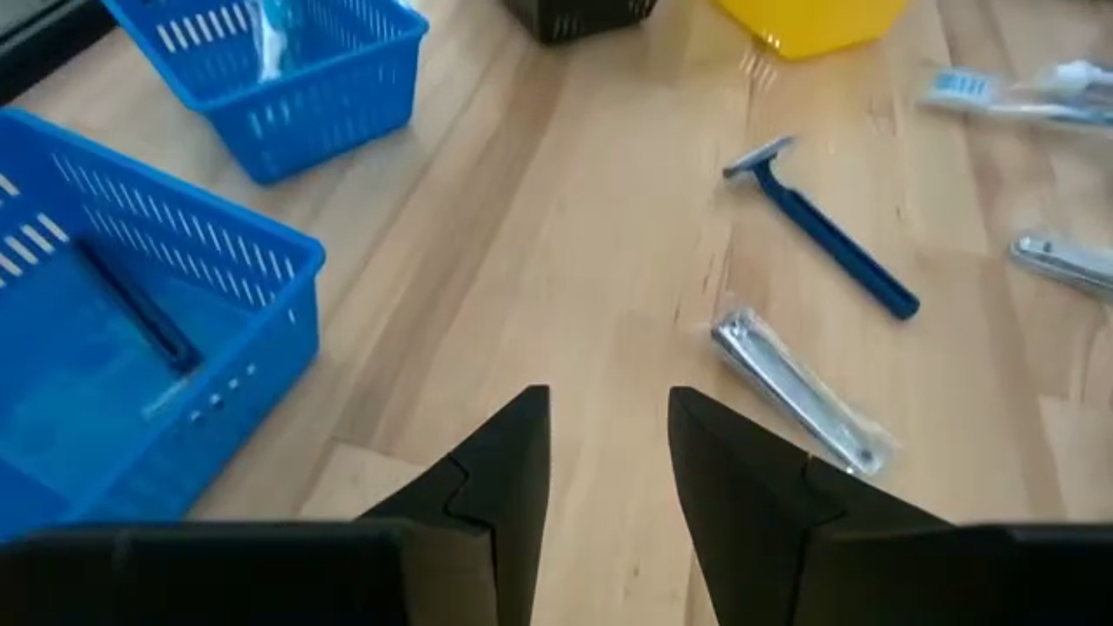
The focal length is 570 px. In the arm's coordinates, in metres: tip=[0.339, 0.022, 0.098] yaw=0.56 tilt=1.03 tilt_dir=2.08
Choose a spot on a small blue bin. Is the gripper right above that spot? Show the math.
Small blue bin: pixel (233, 254)
Where the gripper would land: (567, 566)
Gap right in the picture ≈ -0.128 m
Gap up in the picture ≈ 0.097 m
Picture right, in the arm's axes = (cos(yaw), sin(yaw)) = (cos(0.56), sin(0.56)) = (0.847, 0.531)
Picture up, in the arm's axes = (-sin(yaw), cos(yaw)) = (-0.531, 0.847)
Move = gap right × picture right + gap up × picture up = -0.128 × (0.847, 0.531) + 0.097 × (-0.531, 0.847) = (-0.160, 0.014) m
Target = tip + move = (0.339, 0.022) + (-0.160, 0.014) = (0.179, 0.036) m
Length of the move = √((-0.160)² + 0.014²) = 0.161 m
Lined up (within 0.02 m)? 0.161 ≥ 0.02, so no
